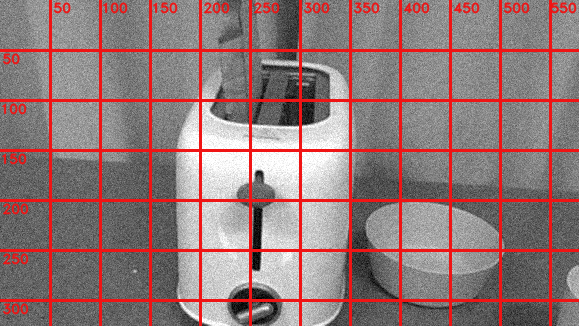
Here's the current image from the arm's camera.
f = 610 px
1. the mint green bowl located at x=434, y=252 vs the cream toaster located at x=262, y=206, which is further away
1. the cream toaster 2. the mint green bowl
2
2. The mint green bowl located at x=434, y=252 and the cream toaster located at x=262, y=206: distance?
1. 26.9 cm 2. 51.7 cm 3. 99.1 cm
1
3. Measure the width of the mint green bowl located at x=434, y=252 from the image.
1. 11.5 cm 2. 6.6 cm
1
